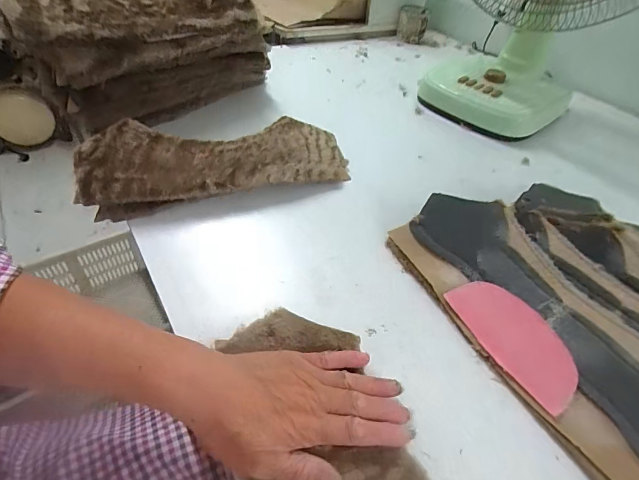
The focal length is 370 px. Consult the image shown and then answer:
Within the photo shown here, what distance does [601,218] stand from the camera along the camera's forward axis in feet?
1.376

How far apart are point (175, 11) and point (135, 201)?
1.017ft

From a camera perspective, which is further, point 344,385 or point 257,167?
point 257,167

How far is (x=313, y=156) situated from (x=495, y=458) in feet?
1.331

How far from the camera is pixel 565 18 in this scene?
2.097ft

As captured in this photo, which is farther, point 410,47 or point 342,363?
point 410,47

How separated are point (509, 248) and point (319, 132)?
31.2 cm

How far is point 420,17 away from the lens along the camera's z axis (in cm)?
100.2

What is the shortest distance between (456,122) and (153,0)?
54.5 centimetres

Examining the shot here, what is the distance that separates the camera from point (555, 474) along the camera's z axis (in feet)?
0.963

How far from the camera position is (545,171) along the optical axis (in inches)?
24.42

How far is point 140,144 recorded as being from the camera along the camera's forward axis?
48.9 centimetres

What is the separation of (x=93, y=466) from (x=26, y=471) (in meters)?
0.063

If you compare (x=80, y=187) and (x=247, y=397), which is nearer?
(x=247, y=397)

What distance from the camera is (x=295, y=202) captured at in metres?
0.511

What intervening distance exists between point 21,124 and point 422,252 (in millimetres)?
1940

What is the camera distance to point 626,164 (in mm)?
627

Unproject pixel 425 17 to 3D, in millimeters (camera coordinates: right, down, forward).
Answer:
(286, -600, 1002)

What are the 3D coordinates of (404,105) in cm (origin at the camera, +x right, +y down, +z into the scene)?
(17.4, -27.6, 76.3)

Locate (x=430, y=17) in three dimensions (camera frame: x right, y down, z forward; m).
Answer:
(0.401, -0.804, 1.340)

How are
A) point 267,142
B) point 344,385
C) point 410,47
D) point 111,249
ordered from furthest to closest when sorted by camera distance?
point 111,249, point 410,47, point 267,142, point 344,385

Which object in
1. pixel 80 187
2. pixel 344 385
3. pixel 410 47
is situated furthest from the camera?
pixel 410 47

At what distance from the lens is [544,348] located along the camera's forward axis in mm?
342
